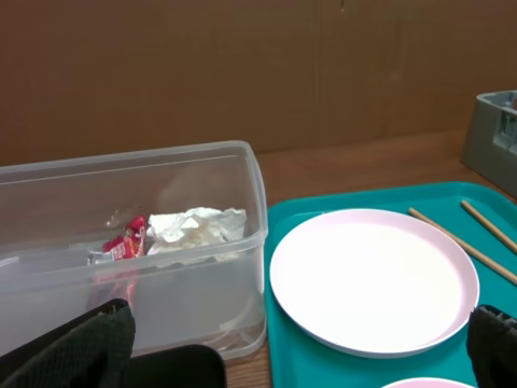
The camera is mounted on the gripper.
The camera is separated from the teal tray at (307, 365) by 27 centimetres.
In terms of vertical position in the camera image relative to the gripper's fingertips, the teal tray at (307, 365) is further down.
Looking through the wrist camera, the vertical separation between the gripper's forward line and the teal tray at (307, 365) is 16 centimetres down.
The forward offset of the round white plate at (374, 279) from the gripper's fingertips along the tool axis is 19 centimetres.
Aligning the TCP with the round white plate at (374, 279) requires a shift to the right.
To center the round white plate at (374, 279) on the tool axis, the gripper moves 7 centimetres right and 15 centimetres down.
